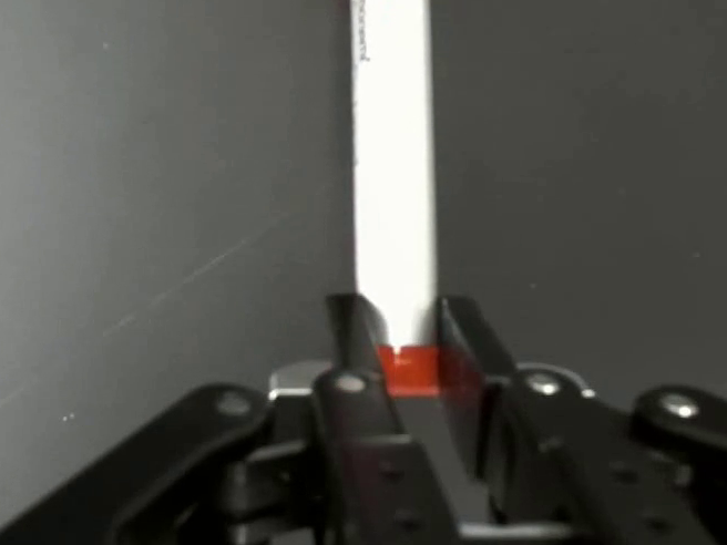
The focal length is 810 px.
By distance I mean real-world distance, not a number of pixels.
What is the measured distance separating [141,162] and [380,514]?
0.430 feet

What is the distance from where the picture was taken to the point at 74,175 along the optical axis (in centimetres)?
19.4

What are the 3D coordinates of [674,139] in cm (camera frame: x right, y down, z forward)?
(8.0, -3.5, 22.3)

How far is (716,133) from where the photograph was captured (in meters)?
0.225

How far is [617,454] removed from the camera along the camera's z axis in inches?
4.20

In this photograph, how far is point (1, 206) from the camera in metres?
0.191

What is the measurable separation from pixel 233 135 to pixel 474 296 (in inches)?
2.96

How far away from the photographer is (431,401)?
21.9cm

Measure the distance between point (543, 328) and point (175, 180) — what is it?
104 mm

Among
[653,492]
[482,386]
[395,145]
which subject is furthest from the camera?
[395,145]

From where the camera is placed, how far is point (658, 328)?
0.749ft

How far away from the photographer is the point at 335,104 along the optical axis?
0.204m

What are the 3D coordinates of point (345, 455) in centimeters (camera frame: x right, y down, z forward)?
(-0.2, 2.3, 10.3)

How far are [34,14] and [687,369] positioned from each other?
0.630 ft

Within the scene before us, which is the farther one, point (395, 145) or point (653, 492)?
point (395, 145)

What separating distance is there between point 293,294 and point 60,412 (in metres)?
0.067

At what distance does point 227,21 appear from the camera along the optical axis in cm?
19.6

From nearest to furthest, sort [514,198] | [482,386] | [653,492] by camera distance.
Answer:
[653,492]
[482,386]
[514,198]

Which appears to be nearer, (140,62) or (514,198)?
(140,62)

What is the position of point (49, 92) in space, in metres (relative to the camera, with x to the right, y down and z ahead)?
(-0.076, -0.044, 0.190)

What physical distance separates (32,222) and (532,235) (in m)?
0.128

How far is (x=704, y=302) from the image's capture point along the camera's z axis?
230 millimetres
